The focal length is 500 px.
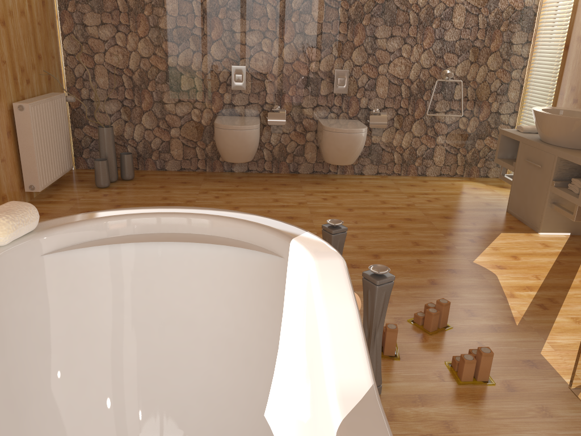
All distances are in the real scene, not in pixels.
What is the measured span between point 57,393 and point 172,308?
0.36 m

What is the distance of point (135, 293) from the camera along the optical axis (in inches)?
55.7

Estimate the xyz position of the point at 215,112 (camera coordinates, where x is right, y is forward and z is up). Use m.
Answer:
(-0.65, 4.36, 0.92)

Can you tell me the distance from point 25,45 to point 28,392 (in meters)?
3.05

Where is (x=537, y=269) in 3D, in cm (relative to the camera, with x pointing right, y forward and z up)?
(139, 282, -29)

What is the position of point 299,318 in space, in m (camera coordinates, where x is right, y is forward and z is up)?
(0.02, 1.22, -0.24)

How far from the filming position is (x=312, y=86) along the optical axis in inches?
171

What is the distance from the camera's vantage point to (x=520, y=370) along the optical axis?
193 centimetres

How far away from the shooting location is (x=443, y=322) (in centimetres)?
219

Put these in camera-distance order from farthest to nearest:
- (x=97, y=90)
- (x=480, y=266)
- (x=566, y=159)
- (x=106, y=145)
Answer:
(x=97, y=90), (x=106, y=145), (x=566, y=159), (x=480, y=266)

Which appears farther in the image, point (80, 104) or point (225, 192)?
point (80, 104)

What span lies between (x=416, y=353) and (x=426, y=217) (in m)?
1.74

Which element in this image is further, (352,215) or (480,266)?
(352,215)

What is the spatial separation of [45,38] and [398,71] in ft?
9.34

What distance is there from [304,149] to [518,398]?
3.10 m

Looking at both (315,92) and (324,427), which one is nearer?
(324,427)

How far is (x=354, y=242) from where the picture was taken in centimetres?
309

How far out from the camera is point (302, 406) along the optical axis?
1132mm

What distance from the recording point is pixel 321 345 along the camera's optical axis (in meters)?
0.96

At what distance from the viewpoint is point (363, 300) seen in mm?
1663

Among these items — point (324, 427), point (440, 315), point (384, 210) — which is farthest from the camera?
point (384, 210)

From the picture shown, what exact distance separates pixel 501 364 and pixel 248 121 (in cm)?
281

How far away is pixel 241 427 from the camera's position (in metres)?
1.38
